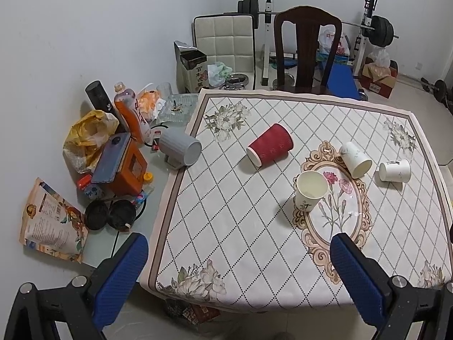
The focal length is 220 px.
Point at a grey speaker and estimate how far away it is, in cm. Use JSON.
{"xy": [180, 149], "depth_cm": 57.7}
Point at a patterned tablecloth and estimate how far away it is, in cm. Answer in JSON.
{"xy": [229, 231], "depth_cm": 51.5}
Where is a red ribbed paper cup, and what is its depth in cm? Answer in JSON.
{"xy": [270, 144], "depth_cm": 57.5}
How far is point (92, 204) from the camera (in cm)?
55.2
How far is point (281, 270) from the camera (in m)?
0.45
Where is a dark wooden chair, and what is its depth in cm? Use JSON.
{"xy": [306, 47], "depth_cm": 117.1}
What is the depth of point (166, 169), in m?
0.64
